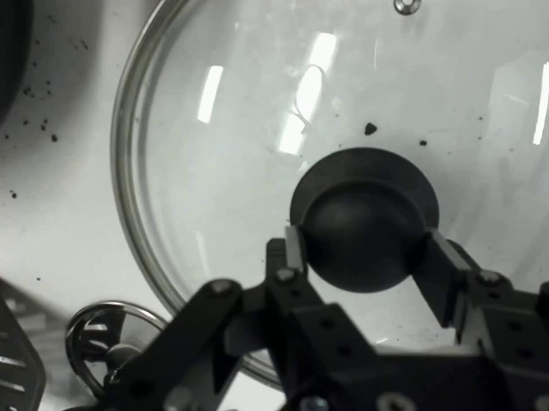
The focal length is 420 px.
A string stretched from the spot at (517, 76) to the spot at (92, 145) would measure 22.7 centimeters.
Of the two, the spot at (168, 234) and the spot at (517, 76), the farther is the spot at (168, 234).
From the viewpoint of this photo, the spot at (473, 21) is 18.3 centimeters away.
Looking through the camera, the spot at (227, 246) is about 25.6 centimeters away.
